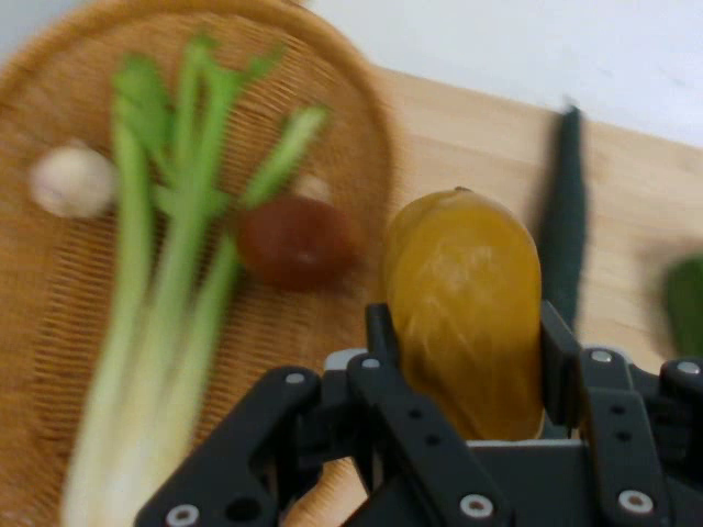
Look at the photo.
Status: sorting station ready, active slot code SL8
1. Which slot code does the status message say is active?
The active slot code is SL8.
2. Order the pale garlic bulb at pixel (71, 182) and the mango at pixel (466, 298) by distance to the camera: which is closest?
The mango
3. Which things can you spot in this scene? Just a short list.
Celery, a whitish bulb, a reddish-brown round item, a yellow-brown oval item, long dark green vegetable, woven basket, black gripper
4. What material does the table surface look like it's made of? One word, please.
Wood
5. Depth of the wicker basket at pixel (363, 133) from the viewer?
43.0 centimetres
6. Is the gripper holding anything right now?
Yes, it is holding a smooth, yellow-brown oval item that looks like a fruit or vegetable.
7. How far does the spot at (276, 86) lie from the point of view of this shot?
44.3 centimetres
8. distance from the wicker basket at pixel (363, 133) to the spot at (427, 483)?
35.1 centimetres
